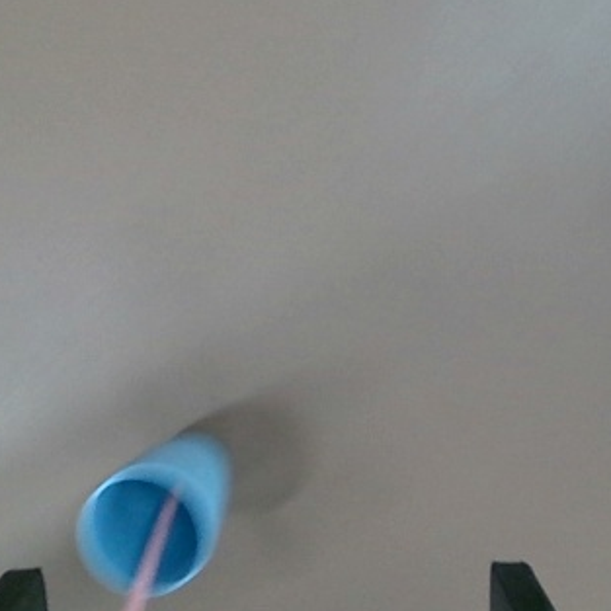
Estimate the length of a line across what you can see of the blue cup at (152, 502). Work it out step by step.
Physical size ≈ 7.8 cm
Endpoints: (127, 465), (199, 572)
Apparent size = √((199 − 127)² + (572 − 465)²) = 129 px
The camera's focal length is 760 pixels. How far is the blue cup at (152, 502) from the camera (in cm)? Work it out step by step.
Distance from the camera = focal length × physical size / apparent size = 760 × 7.8 / 129 = 46.0 cm
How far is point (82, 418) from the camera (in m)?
0.561
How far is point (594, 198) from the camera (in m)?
0.507
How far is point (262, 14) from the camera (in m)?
0.507
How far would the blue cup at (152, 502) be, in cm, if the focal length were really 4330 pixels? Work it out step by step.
Distance from the camera = focal length × physical size / apparent size = 4330 × 7.8 / 129 = 261.8 cm
